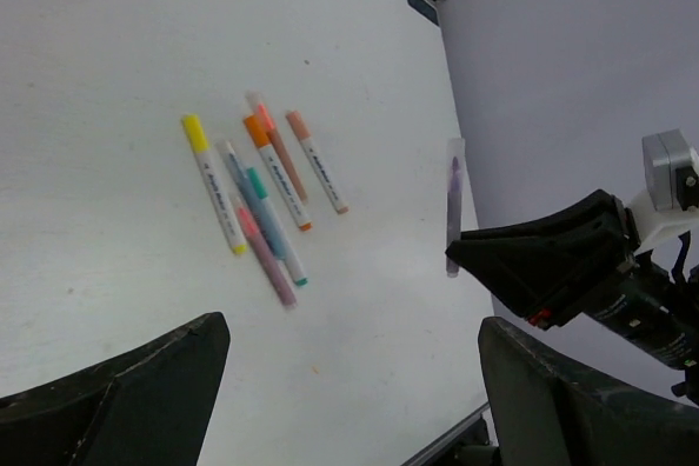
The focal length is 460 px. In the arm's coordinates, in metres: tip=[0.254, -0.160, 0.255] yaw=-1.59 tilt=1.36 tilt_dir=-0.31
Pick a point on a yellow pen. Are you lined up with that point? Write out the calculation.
Yellow pen: pixel (192, 126)
Going straight down, the gripper lands at: (59, 372)
Error right in the picture ≈ 0.053 m
Error up in the picture ≈ 0.207 m
Picture right, in the arm's axes = (cos(yaw), sin(yaw)) = (cos(-1.59), sin(-1.59)) = (-0.019, -1.000)
Picture up, in the arm's axes = (-sin(yaw), cos(yaw)) = (1.000, -0.019)
Move = error right × picture right + error up × picture up = 0.053 × (-0.019, -1.000) + 0.207 × (1.000, -0.019) = (0.206, -0.057) m
Target = tip + move = (0.254, -0.160) + (0.206, -0.057) = (0.460, -0.217) m
Length of the move = √(0.206² + (-0.057)²) = 0.214 m
Lined up (within 0.02 m)? 0.214 ≥ 0.02, so no
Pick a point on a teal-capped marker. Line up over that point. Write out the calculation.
Teal-capped marker: pixel (294, 265)
Going straight down, the gripper lands at: (59, 372)
Error right in the picture ≈ 0.180 m
Error up in the picture ≈ 0.120 m
Picture right, in the arm's axes = (cos(yaw), sin(yaw)) = (cos(-1.59), sin(-1.59)) = (-0.019, -1.000)
Picture up, in the arm's axes = (-sin(yaw), cos(yaw)) = (1.000, -0.019)
Move = error right × picture right + error up × picture up = 0.180 × (-0.019, -1.000) + 0.120 × (1.000, -0.019) = (0.117, -0.182) m
Target = tip + move = (0.254, -0.160) + (0.117, -0.182) = (0.371, -0.342) m
Length of the move = √(0.117² + (-0.182)²) = 0.216 m
Lined up before moving (within 0.02 m)? 0.216 ≥ 0.02, so no
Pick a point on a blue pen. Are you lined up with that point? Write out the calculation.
Blue pen: pixel (271, 232)
Going straight down, the gripper lands at: (59, 372)
Error right in the picture ≈ 0.146 m
Error up in the picture ≈ 0.144 m
Picture right, in the arm's axes = (cos(yaw), sin(yaw)) = (cos(-1.59), sin(-1.59)) = (-0.019, -1.000)
Picture up, in the arm's axes = (-sin(yaw), cos(yaw)) = (1.000, -0.019)
Move = error right × picture right + error up × picture up = 0.146 × (-0.019, -1.000) + 0.144 × (1.000, -0.019) = (0.141, -0.149) m
Target = tip + move = (0.254, -0.160) + (0.141, -0.149) = (0.395, -0.309) m
Length of the move = √(0.141² + (-0.149)²) = 0.205 m
Lined up (within 0.02 m)? 0.205 ≥ 0.02, so no
